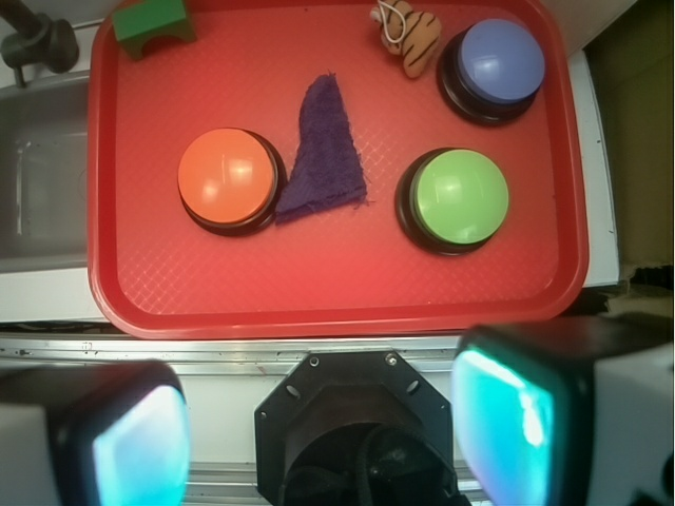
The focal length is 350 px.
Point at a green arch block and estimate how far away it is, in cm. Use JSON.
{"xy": [153, 23], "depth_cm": 27.3}
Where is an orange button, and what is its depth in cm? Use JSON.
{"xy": [227, 179], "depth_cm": 26.1}
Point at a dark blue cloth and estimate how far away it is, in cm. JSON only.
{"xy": [324, 153], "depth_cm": 28.2}
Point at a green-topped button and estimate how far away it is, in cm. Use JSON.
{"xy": [456, 199], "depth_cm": 26.1}
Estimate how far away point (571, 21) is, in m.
0.264
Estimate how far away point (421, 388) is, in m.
0.263
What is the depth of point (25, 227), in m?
0.298
